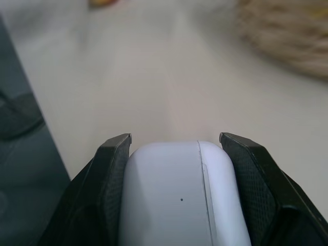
### Estimate depth: the small white case at pixel (178, 200). Measure in centimetres. Roughly is fine.
I'd say 7 cm.

### Is point (83, 43) at a shallower depth than point (237, 136)?
no

### How far does point (195, 181) lie from the point of view of this shot in centimetres? Roughly is fine.
Estimated at 7 cm.

### Find the depth of point (191, 220). Measure in centimetres. Roughly is fine.
Somewhere near 6 cm.

### Where along the depth axis is point (201, 198), counting from the camera in centimetres? Roughly is fine.
7 cm from the camera.

### Need depth of point (125, 233) from the camera. Measure in centimetres. Roughly is fine.
7 cm.

